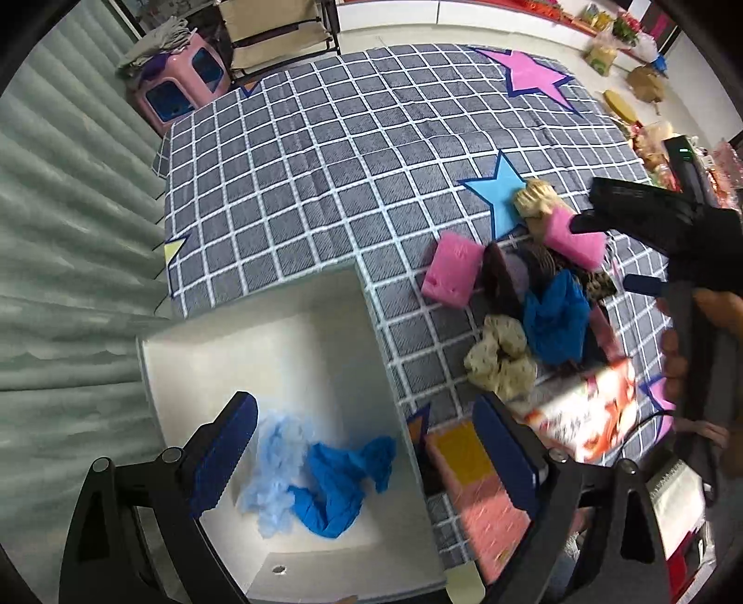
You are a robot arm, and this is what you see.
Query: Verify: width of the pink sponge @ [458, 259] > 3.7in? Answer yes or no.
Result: no
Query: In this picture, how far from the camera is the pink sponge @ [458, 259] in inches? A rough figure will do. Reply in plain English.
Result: The camera sees the pink sponge @ [458, 259] at a depth of 10in.
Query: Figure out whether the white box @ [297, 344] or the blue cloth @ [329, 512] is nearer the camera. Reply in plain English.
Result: Comparing the blue cloth @ [329, 512] and the white box @ [297, 344], the smaller distance from the camera belongs to the blue cloth.
